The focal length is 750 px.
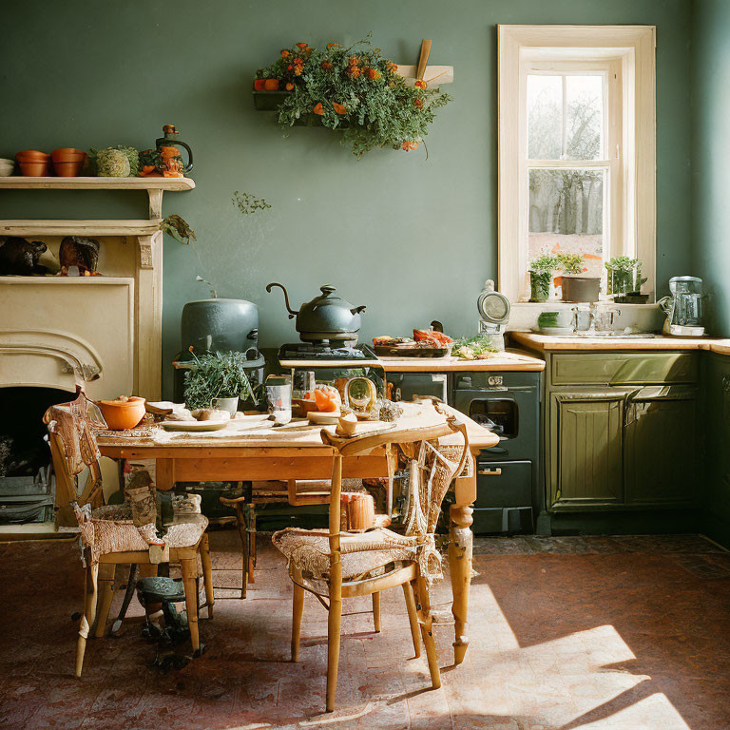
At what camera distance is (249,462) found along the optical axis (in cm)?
272

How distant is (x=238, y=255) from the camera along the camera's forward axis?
438cm

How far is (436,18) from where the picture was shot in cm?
439

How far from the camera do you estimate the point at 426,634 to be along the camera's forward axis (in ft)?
7.70

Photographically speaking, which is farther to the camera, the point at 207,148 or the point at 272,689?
the point at 207,148

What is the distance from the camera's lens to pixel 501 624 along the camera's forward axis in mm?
2900

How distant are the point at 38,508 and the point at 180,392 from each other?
1119 mm

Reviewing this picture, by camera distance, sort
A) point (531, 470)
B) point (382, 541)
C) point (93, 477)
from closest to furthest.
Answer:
point (382, 541), point (93, 477), point (531, 470)

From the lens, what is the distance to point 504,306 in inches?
170

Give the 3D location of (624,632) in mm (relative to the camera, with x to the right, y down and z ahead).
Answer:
(979, 1011, 2818)

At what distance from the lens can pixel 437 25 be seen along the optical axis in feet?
14.4

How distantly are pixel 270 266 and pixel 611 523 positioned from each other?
7.92 ft

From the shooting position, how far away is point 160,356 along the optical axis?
14.2 ft

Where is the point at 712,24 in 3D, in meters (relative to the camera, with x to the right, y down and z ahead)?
(1.98, -1.94, 4.24)

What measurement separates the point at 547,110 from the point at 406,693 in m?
3.60

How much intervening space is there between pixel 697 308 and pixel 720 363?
560 millimetres

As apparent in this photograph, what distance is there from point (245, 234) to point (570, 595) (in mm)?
2642

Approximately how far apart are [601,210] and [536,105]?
77cm

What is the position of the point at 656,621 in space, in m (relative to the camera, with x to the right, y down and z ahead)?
(1.14, 1.00, 2.92)

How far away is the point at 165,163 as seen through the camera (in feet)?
13.5

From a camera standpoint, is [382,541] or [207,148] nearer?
[382,541]

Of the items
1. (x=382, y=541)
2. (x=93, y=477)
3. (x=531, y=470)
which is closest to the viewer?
(x=382, y=541)

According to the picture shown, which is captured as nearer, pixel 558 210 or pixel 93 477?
pixel 93 477
